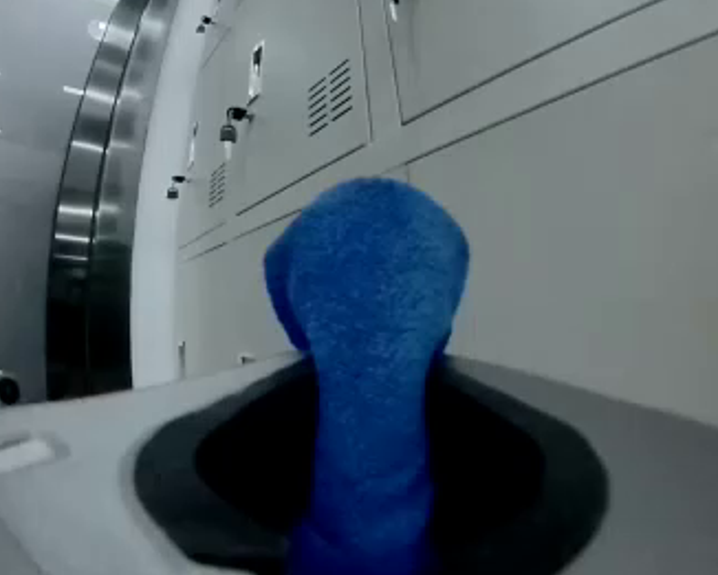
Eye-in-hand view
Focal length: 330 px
- Roughly how far is the surface at (349, 155) from the cloth located at (366, 287) in the actual scene?
- 20.2 cm.
- For the log: distance between the surface at (95, 139) and the surface at (355, 126)?
- 83.9 cm.
- For this image, determine the depth of the cloth located at (366, 287).
- 9.3 cm.
- Would you say the surface at (355, 126) sits under 10 cm away from the camera? Write 1 for yes and 0 for no.
- 0
- what depth is the surface at (95, 139) at
- 68.1 cm.
- From the camera, how far is the surface at (349, 155)?
- 26.2 cm.
- So which is further, the surface at (664, 153) or the surface at (415, 20)?
- The surface at (415, 20).
